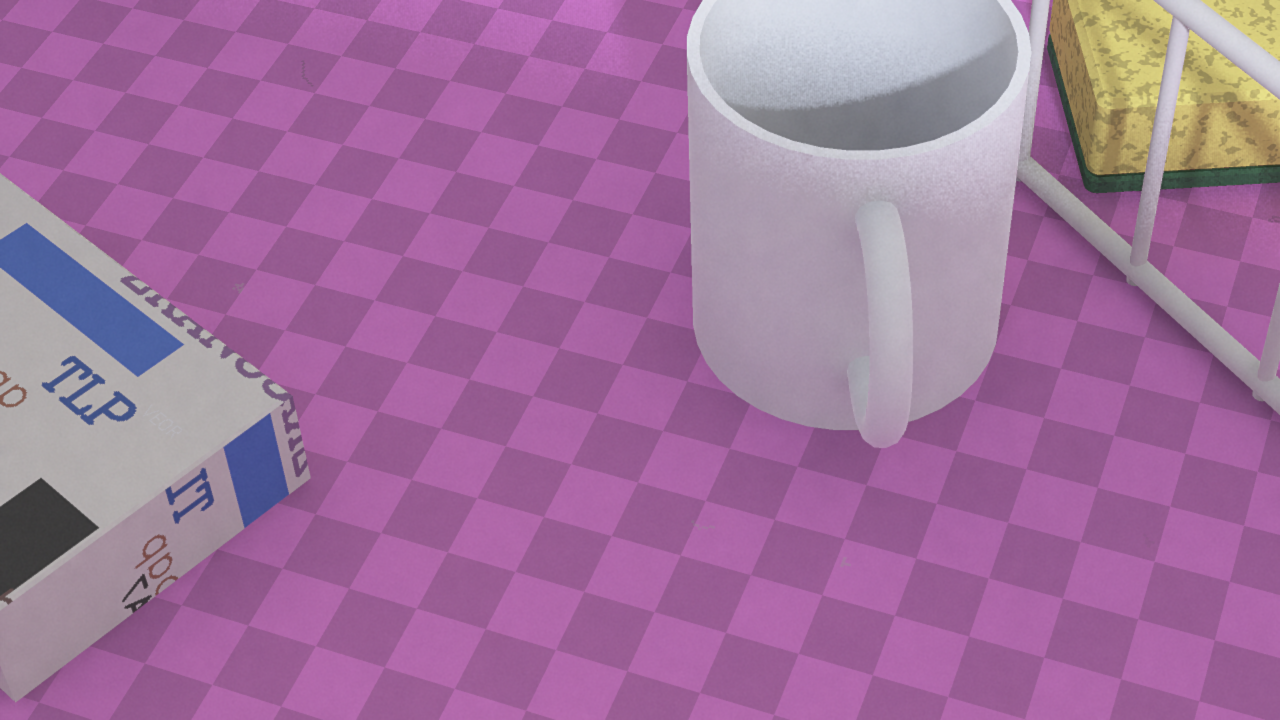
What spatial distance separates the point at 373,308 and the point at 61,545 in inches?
4.86

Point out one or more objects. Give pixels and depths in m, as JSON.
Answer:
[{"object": "mug", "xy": [852, 208], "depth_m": 0.512}]

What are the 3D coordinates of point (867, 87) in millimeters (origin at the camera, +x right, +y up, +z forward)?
(59, 71, 585)

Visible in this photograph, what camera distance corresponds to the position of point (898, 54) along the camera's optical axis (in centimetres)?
57.5

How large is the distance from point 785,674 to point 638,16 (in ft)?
0.80

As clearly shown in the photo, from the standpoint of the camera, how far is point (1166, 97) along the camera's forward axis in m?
0.55

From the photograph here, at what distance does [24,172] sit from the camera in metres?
0.65

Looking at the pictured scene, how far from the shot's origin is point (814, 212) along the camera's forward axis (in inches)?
20.28

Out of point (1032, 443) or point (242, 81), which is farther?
point (242, 81)

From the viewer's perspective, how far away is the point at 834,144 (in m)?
0.60

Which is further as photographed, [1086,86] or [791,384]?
[1086,86]

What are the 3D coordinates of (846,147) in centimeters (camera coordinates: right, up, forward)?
(5.5, 5.7, 60.1)

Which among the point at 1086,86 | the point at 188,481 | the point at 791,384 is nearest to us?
the point at 188,481

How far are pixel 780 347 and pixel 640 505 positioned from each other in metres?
0.05

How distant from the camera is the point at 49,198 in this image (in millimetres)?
637

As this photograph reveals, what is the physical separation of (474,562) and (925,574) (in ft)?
0.35

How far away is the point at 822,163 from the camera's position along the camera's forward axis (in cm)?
50.4

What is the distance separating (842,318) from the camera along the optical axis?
0.54 m
